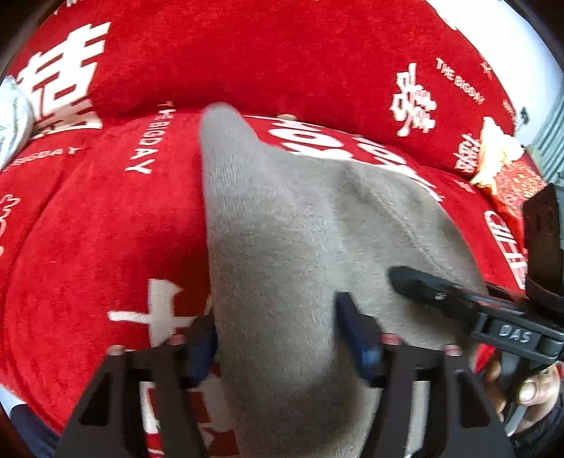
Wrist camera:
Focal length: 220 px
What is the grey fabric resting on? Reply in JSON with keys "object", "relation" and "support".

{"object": "grey fabric", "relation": "on", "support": "red patterned cover"}

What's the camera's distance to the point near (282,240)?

It's roughly 99 mm from the lens.

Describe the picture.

A black gripper is at a piece of grey fabric bunched up over a red cover with white patterns, with a hand holding a black device at the right edge.

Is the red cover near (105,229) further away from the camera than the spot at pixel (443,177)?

no

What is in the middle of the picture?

A bunched-up piece of grey fabric

